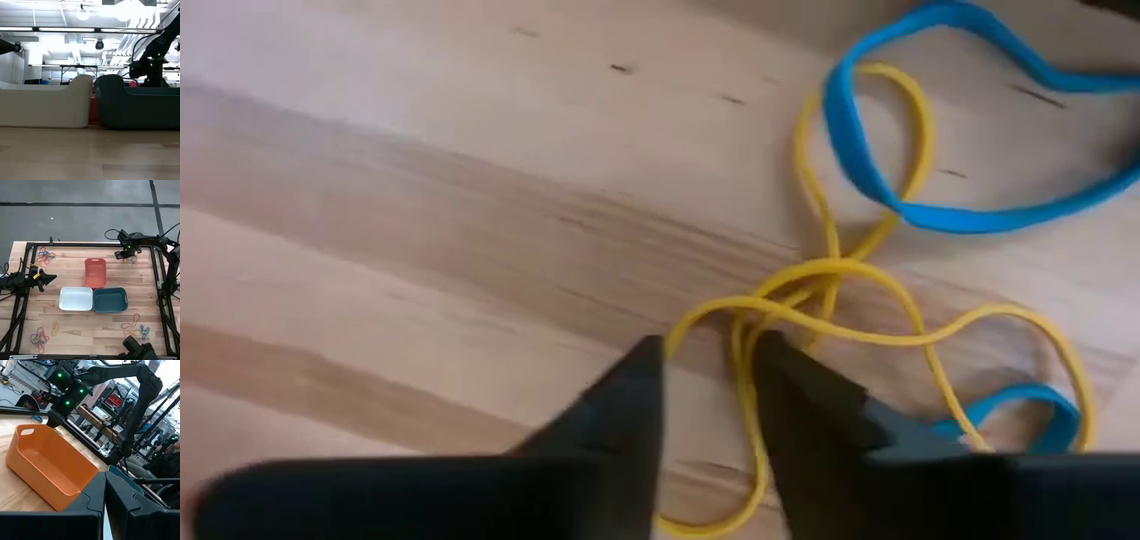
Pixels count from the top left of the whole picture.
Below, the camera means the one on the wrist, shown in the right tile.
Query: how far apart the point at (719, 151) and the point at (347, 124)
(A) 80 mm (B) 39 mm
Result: A
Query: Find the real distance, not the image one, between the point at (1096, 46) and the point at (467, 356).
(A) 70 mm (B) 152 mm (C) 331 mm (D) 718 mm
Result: B
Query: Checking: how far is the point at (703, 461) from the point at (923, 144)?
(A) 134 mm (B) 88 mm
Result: B
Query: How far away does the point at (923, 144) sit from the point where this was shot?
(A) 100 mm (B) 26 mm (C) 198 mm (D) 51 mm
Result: A
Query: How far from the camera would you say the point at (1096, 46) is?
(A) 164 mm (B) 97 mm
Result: B
